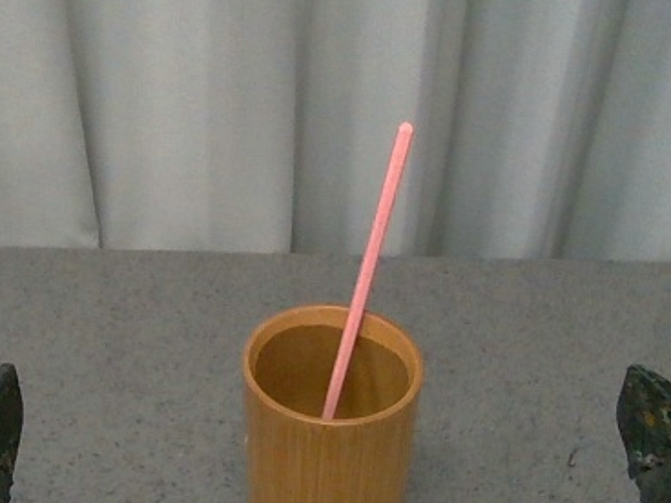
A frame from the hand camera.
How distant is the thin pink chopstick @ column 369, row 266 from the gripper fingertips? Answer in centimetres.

~26.0 centimetres

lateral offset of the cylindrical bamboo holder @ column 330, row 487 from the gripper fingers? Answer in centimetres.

right by 2.9 centimetres

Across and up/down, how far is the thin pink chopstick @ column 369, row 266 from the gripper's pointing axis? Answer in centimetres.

right by 5.1 centimetres, down by 12.7 centimetres

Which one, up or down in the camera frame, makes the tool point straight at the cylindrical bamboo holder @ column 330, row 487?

down

